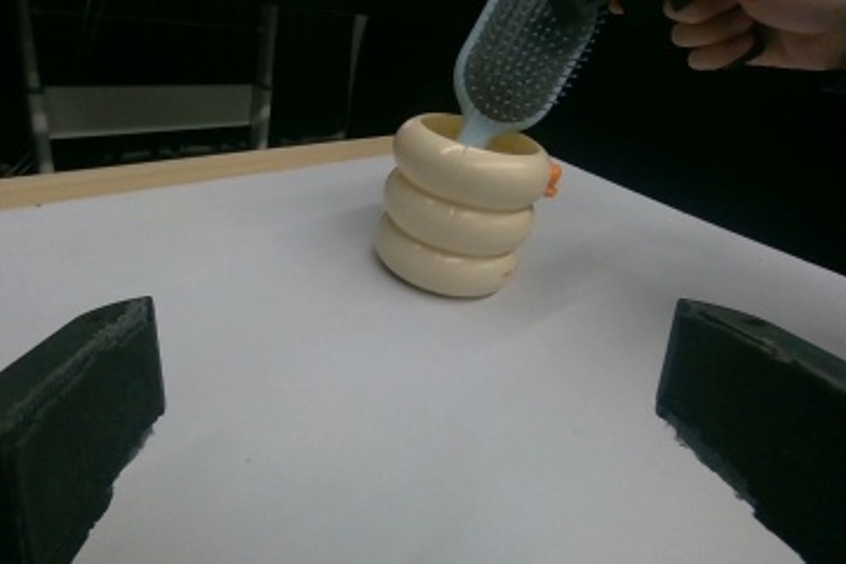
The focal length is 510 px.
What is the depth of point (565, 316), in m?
0.357
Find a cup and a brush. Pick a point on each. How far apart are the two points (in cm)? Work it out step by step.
Cup: at (466, 205), depth: about 30.6 cm
Brush: at (518, 57), depth: about 31.5 cm
Offset in the image plane: about 10.0 cm
Depth offset = 31.5 - 30.6 = 0.9 cm
Total distance = sqrt(offset in the image plane^2 + depth offset^2) = sqrt(10.0^2 + 0.9^2) = 10.0 cm
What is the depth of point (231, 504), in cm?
19.5
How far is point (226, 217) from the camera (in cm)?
38.0
